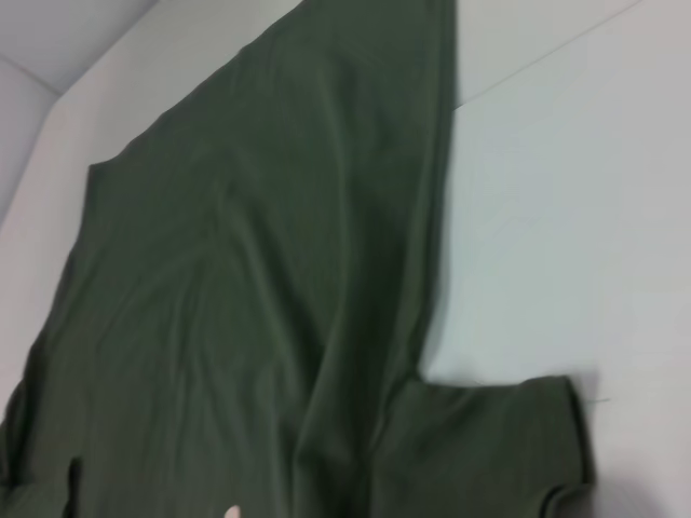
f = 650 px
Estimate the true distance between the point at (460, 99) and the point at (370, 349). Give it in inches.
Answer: 6.5 in
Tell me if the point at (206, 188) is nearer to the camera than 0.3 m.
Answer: no
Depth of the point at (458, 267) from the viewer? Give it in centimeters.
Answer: 33.8 cm
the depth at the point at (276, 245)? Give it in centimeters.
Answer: 46.1 cm
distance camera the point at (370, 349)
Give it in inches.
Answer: 13.6 in
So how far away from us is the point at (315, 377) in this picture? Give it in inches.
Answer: 14.4 in
